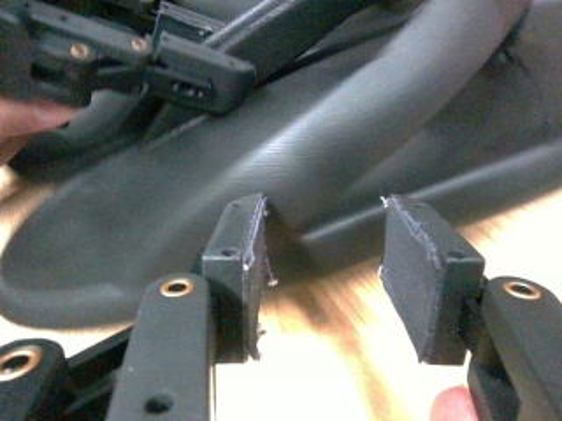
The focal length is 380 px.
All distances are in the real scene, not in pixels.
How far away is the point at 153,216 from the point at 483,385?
0.12 metres

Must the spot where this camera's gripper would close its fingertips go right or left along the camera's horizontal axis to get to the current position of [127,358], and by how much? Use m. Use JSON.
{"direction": "left", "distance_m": 0.032}

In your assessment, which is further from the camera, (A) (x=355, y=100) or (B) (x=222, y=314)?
(A) (x=355, y=100)

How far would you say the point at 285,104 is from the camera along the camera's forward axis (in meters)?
0.15

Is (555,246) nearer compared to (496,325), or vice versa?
(496,325)

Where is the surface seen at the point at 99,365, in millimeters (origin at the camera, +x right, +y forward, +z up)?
(-30, 64, -26)

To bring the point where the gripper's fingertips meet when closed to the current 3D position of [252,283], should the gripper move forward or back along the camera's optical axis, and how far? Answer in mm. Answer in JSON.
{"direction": "back", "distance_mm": 37}

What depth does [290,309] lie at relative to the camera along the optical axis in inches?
5.83

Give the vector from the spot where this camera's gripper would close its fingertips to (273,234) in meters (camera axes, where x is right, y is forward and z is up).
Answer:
(-0.013, 0.007, -0.001)

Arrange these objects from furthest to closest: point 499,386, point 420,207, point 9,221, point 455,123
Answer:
point 9,221 → point 455,123 → point 420,207 → point 499,386

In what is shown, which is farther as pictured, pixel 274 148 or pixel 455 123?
pixel 455 123

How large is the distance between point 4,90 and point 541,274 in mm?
195

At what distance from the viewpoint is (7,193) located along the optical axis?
0.706 ft

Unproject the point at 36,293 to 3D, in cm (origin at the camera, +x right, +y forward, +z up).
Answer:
(-9.9, 15.5, -3.4)

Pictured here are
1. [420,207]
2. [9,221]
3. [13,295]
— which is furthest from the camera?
[9,221]

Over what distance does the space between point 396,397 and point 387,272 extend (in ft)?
0.17

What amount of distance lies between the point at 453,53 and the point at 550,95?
2.23 inches

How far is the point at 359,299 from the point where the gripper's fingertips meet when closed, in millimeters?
47

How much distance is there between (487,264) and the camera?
0.473ft

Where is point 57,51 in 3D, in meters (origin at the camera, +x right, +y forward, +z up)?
(-0.070, 0.119, 0.050)

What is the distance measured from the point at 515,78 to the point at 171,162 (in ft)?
0.46

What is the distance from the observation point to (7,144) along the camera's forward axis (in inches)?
6.81

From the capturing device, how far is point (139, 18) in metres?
0.17

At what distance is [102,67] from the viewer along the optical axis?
0.434 feet

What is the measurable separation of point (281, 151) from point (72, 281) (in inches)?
4.04

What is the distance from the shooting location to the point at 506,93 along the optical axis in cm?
14.3

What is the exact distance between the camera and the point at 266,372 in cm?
13.6
